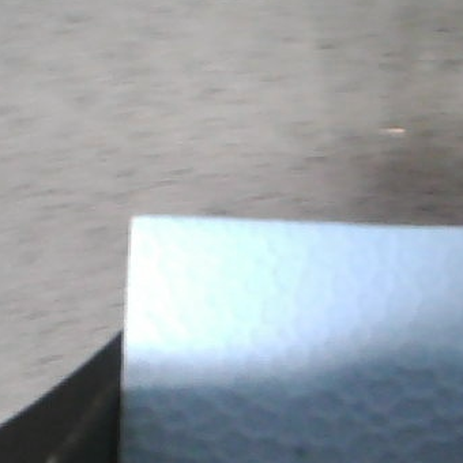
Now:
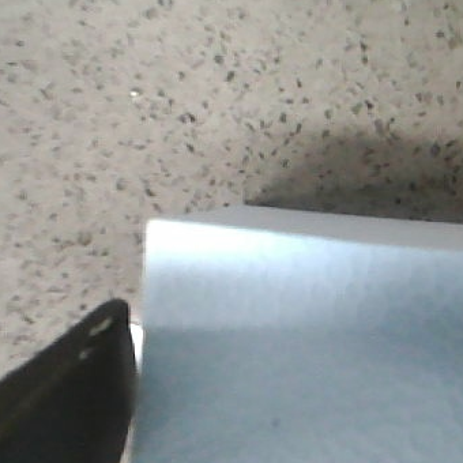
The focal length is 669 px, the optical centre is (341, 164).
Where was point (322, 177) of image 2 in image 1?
out of view
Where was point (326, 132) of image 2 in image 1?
out of view
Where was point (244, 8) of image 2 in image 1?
out of view
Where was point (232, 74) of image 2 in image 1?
out of view
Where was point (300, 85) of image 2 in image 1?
out of view
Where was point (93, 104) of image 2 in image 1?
out of view
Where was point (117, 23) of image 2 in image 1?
out of view
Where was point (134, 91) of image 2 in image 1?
out of view
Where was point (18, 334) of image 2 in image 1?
out of view
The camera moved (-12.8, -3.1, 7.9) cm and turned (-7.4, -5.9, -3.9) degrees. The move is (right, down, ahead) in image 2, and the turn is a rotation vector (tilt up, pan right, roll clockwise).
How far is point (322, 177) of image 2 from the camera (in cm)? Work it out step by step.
In image 1: out of view, so can't triangulate
Depth by eye ≈ 16.5 cm
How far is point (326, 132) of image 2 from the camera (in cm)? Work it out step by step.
In image 1: out of view, so can't triangulate
Depth by eye ≈ 16.5 cm
